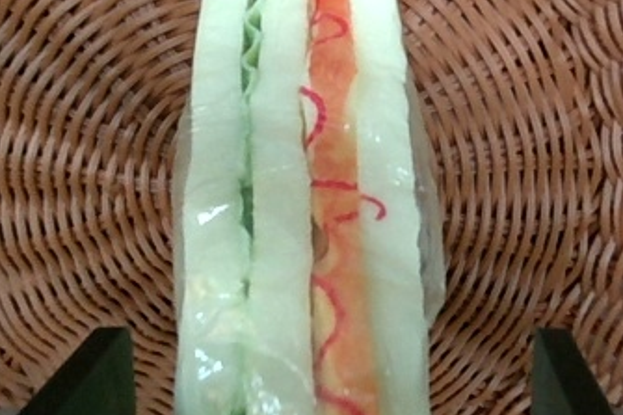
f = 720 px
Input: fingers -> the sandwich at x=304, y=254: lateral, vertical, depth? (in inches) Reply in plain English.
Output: Relative to the jaws and in their own frame, the sandwich at x=304, y=254 is 0.2 inches to the left, 1.0 inches up and 0.5 inches back.
